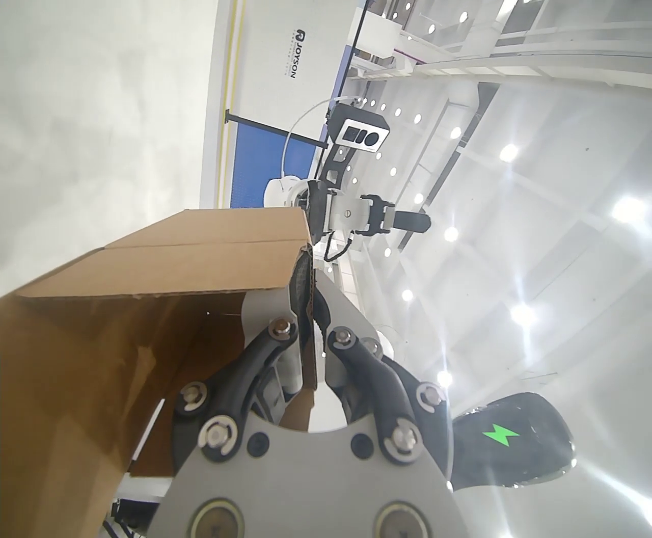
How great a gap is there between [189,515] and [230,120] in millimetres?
3208

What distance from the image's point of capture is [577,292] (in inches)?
127.97

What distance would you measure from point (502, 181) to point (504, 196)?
279 mm

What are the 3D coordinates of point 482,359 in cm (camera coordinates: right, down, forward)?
(311.3, 156.9, 431.7)

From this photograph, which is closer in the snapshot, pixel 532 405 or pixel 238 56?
pixel 532 405

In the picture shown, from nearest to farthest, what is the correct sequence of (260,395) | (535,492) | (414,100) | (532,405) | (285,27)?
1. (260,395)
2. (532,405)
3. (285,27)
4. (535,492)
5. (414,100)

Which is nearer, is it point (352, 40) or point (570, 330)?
point (352, 40)

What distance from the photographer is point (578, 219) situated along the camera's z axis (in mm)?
3263

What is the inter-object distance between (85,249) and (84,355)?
0.232m

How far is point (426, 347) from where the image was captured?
509.9 cm

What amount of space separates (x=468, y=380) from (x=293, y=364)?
5516mm

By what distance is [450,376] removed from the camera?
4553 mm

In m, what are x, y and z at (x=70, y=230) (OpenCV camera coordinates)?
(-0.248, -0.045, 0.236)

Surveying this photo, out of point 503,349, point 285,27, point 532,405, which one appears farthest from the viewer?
point 503,349

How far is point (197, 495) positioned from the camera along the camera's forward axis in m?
0.048

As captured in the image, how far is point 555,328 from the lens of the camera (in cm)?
344.7

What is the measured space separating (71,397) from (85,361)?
0.016 m

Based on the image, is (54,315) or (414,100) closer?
(54,315)

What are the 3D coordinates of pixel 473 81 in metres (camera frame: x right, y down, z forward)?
(3.249, -3.851, 4.580)

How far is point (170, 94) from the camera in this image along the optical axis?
0.365 meters

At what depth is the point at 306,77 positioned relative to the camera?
2.349 meters

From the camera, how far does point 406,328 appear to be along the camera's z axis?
5504mm

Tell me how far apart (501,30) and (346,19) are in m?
3.683
